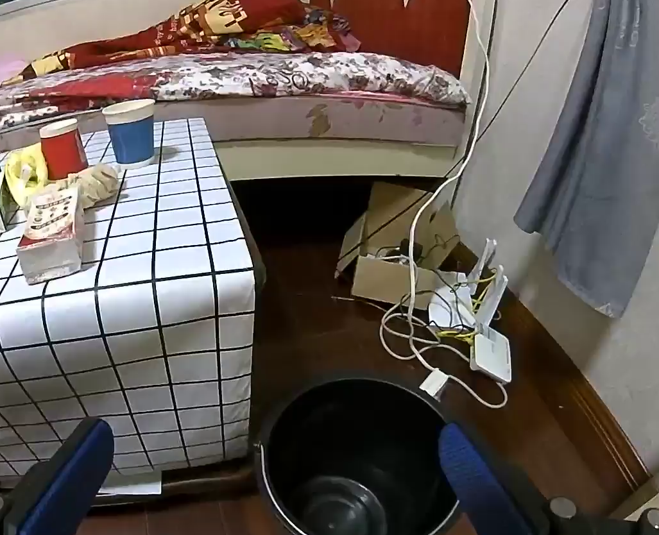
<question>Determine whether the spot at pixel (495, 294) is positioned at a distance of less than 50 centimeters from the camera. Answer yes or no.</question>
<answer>no</answer>
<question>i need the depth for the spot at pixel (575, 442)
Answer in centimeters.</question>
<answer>Approximately 68 centimeters.</answer>
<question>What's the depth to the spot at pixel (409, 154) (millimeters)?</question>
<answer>Around 999 millimeters.</answer>
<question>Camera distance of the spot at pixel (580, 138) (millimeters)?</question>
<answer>Looks like 582 millimeters.</answer>
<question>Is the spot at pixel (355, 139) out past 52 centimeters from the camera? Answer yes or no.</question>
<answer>yes</answer>
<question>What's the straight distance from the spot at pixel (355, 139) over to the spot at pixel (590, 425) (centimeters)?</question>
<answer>86 centimeters</answer>
